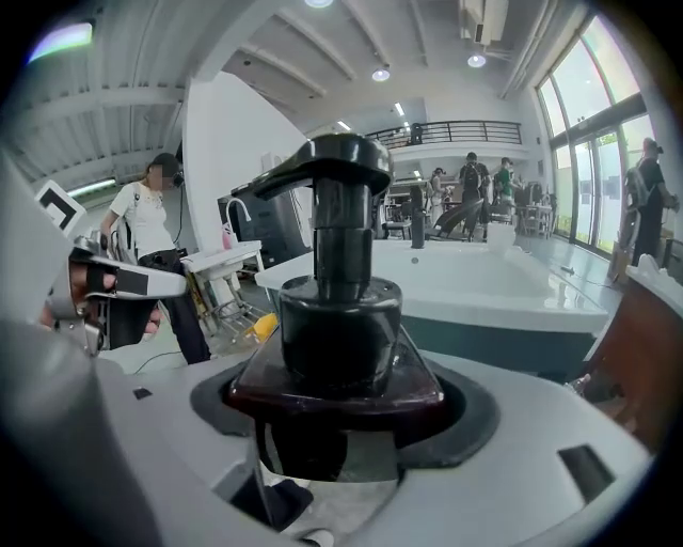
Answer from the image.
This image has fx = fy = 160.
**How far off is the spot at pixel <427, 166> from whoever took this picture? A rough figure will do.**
The depth is 4.52 m.

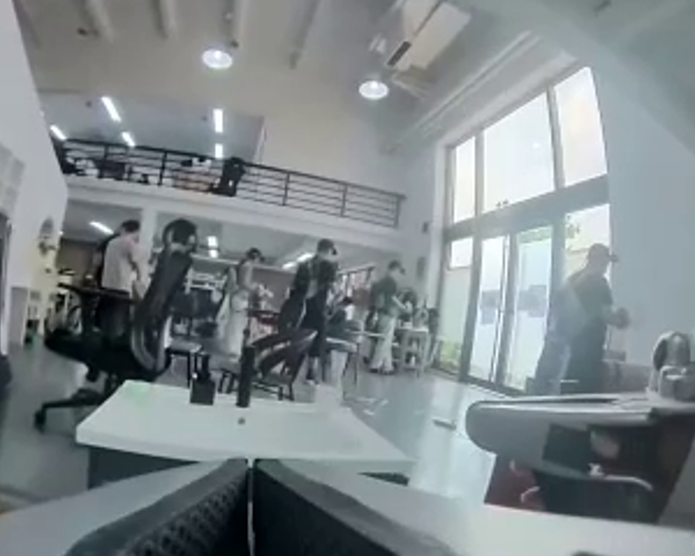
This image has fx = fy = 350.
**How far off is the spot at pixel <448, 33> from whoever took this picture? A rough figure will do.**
The depth is 4.63 m.

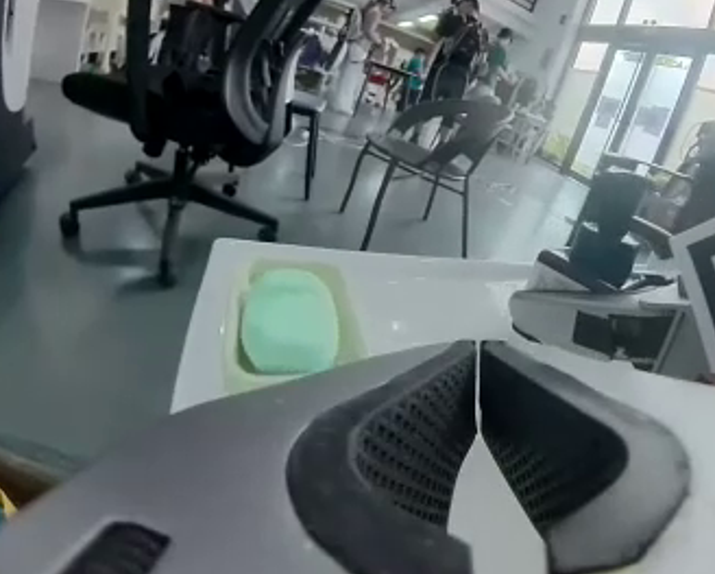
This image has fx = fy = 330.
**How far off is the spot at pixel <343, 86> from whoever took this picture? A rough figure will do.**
The depth is 3.47 m.

